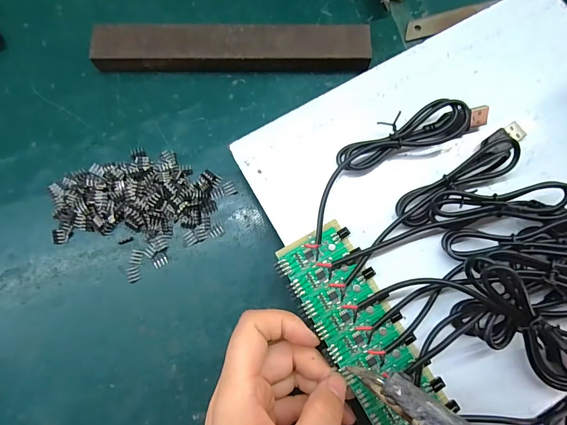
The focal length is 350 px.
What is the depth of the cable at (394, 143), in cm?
20.9
